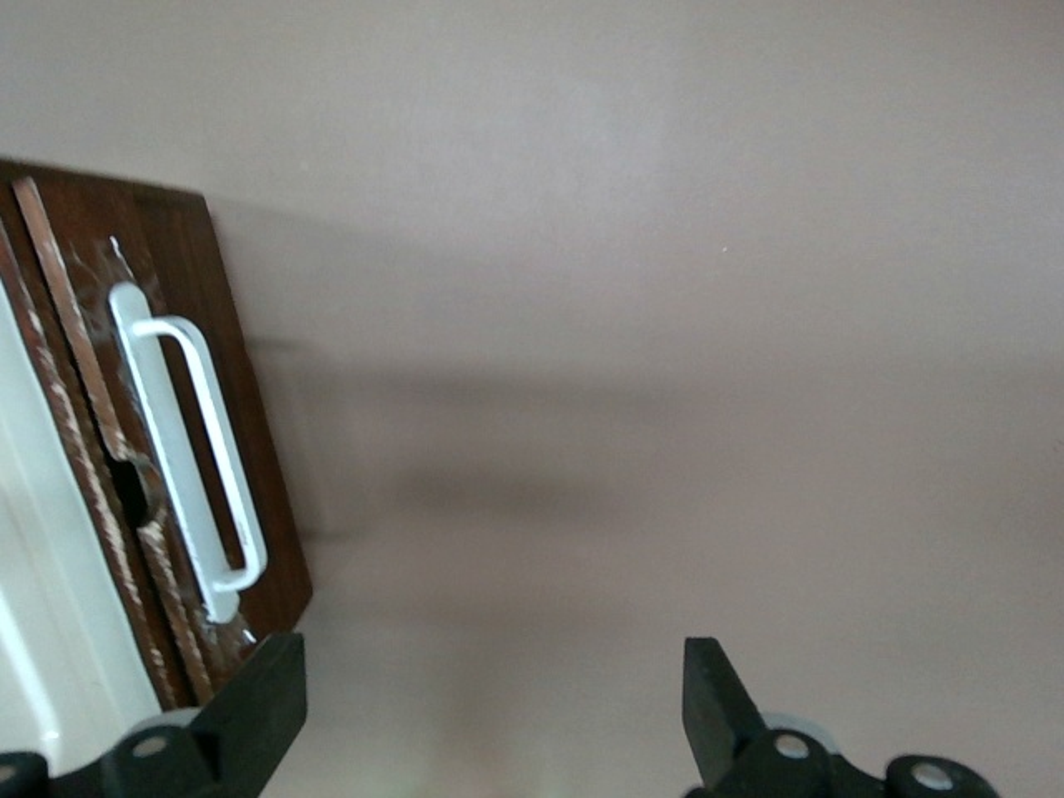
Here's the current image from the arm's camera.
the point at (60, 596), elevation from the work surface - 9.3 inches.
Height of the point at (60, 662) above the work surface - 9.8 inches.
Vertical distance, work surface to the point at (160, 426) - 6.5 inches.
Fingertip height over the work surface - 15.0 inches.
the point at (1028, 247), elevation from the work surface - 0.0 inches.
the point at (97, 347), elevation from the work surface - 7.3 inches.
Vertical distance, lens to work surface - 20.6 inches.
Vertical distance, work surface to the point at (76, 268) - 7.2 inches.
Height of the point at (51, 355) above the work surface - 8.0 inches.
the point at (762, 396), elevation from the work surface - 0.0 inches.
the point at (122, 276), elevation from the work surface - 5.8 inches.
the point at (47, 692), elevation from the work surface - 10.2 inches.
